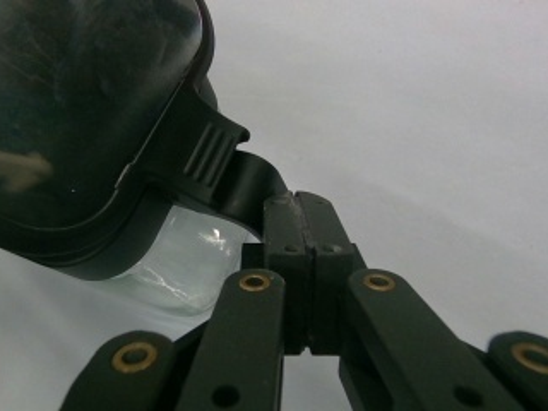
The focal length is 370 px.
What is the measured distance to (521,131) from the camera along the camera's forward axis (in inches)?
6.32

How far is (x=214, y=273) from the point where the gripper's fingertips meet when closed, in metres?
0.063

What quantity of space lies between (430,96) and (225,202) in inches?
5.16

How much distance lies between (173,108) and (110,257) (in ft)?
0.134

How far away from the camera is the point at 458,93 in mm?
176

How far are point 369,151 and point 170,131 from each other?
10.5 centimetres

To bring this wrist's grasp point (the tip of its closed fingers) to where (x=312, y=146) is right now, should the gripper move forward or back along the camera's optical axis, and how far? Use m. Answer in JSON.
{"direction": "forward", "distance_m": 0.068}

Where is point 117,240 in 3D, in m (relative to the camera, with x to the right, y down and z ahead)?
(-0.038, 0.008, 0.089)

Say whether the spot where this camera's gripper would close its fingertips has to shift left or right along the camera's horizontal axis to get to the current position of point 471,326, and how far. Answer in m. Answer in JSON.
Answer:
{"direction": "right", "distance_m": 0.064}

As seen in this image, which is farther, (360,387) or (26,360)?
(26,360)

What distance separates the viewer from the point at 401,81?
186 mm

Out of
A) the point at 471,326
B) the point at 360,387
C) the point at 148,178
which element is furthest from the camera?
the point at 471,326

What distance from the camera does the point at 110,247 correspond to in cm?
8.8

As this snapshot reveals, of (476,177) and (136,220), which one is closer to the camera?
(136,220)

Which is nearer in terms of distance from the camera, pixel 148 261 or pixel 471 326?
pixel 471 326

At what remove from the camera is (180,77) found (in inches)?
3.80

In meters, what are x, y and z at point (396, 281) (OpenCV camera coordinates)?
(0.024, 0.015, 0.073)

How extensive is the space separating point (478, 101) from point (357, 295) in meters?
0.144

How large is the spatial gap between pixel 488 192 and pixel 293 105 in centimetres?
10.0

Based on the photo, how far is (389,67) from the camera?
19.2 cm

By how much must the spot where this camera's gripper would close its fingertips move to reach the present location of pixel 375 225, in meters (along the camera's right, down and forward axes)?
(0.036, 0.000, 0.044)

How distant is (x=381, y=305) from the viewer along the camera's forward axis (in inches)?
2.58

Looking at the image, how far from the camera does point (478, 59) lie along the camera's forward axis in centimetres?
18.2

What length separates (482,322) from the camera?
132 millimetres

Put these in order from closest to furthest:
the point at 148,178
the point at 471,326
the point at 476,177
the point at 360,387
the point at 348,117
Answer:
1. the point at 360,387
2. the point at 148,178
3. the point at 471,326
4. the point at 476,177
5. the point at 348,117

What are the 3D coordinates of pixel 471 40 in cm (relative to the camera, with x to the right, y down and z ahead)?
(9.9, -8.3, 18.8)
